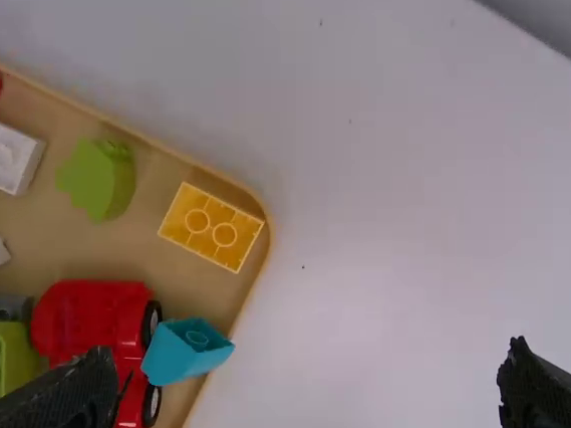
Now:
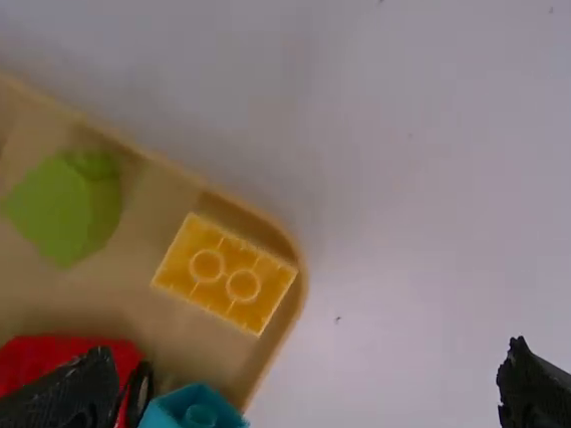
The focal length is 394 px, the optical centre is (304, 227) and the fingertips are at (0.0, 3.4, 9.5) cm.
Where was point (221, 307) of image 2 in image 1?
[209, 252]
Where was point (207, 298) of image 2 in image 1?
[198, 245]
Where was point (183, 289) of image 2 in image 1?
[180, 239]
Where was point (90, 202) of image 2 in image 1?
[114, 174]
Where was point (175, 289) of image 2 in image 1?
[174, 239]
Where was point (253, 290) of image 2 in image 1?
[232, 239]
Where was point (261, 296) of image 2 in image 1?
[238, 243]
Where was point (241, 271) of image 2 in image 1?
[222, 224]
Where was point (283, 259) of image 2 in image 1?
[254, 215]
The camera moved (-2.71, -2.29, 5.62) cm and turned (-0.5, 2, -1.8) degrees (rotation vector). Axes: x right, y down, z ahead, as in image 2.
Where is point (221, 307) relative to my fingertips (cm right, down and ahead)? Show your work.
Same point in image 1: (209, 252)
Lens distortion: small
With the camera's turn undone = (209, 252) rotated by (0.5, -2, 1.8) degrees = (194, 246)
Parallax in y = 246 − 307 = -61 px
Pixels from centre = 246 − 227 = 19 px
Depth = (focal length × move down − pixels from centre × move ahead) / parallax = (394 × (-2.29) − 19 × 5.62) / (-61) = (-902.26 − 106.78) / (-61) = -1009.04 / (-61) = 16.5 cm
Right of the camera = (x − centre x) × depth / focal length = (221 − 304) × 16.5 / 394 = -3.5 cm
Down from the camera = (y − centre y) × depth / focal length = (307 − 227) × 16.5 / 394 = 3.4 cm
Offset = (right, down, depth) − fingertips = (-3.5, 3.4, 16.5) − (0.0, 3.4, 9.5) = (-3.5, 0.0, 7.0) cm
Is that point where the fingertips would close? no
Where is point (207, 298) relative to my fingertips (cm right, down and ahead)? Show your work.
Same point in image 1: (198, 245)
Lens distortion: small
With the camera's turn undone = (198, 245) rotated by (0.5, -2, 1.8) degrees = (183, 238)
Parallax in y = 238 − 298 = -60 px
Pixels from centre = 238 − 227 = 11 px
Depth = (focal length × move down − pixels from centre × move ahead) / parallax = (394 × (-2.29) − 11 × 5.62) / (-60) = (-902.26 − 61.82) / (-60) = -964.08 / (-60) = 16.1 cm
Right of the camera = (x − centre x) × depth / focal length = (207 − 304) × 16.1 / 394 = -4.0 cm
Down from the camera = (y − centre y) × depth / focal length = (298 − 227) × 16.1 / 394 = 2.9 cm
Offset = (right, down, depth) − fingertips = (-4.0, 2.9, 16.1) − (0.0, 3.4, 9.5) = (-4.0, -0.5, 6.6) cm
Is that point where the fingertips would close? no
